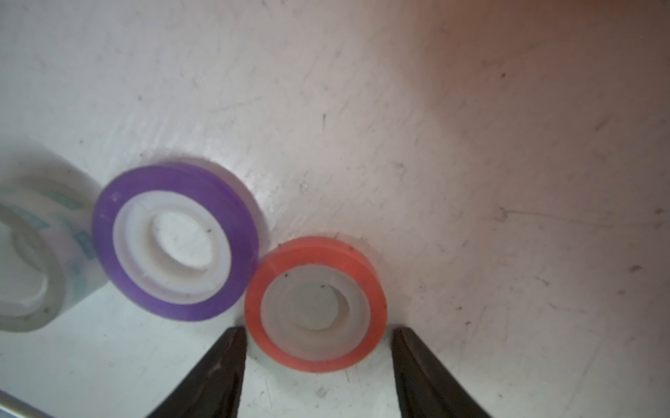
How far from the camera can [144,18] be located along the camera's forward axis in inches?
2.63

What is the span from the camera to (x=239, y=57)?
6.9 centimetres

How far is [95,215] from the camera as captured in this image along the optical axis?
7.8 centimetres

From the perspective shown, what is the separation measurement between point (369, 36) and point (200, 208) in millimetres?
73

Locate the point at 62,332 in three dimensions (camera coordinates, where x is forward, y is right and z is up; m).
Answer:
(0.101, -0.114, -0.050)

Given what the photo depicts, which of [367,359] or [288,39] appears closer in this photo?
[288,39]

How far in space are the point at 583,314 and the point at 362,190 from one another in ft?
0.328

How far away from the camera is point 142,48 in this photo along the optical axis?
0.069 metres

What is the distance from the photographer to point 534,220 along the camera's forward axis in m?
0.082

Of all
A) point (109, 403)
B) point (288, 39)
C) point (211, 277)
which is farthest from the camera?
point (109, 403)

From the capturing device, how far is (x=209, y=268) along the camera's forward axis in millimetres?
88

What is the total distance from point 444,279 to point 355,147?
5.8cm

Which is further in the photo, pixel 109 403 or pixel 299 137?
pixel 109 403

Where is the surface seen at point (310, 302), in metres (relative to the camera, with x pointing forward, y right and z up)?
(0.094, -0.006, -0.035)

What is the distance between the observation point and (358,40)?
67 mm

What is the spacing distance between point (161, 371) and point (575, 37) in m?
0.189

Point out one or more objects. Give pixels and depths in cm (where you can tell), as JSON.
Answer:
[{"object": "purple roll", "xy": [173, 242], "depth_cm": 8.8}, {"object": "transparent tape", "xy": [36, 253]}, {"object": "red roll", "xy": [315, 304], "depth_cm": 9.5}]

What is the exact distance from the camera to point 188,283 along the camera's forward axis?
0.091 m
